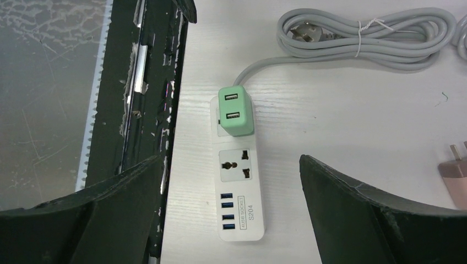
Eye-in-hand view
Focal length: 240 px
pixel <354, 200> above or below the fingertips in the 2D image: below
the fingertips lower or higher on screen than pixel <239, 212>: higher
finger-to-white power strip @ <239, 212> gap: 11.7 cm
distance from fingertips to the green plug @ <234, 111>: 7.6 cm
